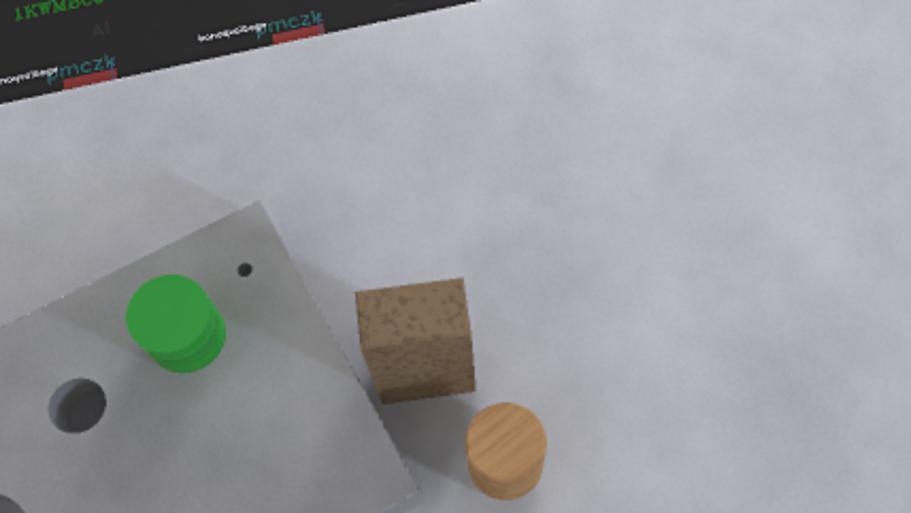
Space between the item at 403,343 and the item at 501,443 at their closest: 13 millimeters
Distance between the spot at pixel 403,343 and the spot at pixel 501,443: 44 millimeters
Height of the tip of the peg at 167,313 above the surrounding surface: 21 millimeters
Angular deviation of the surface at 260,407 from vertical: 90 degrees
